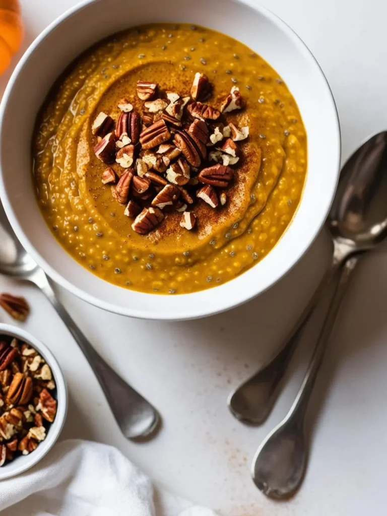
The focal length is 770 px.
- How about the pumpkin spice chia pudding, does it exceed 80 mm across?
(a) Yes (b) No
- a
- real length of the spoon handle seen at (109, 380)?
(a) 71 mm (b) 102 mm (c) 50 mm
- b
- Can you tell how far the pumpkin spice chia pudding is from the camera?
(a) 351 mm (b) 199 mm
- a
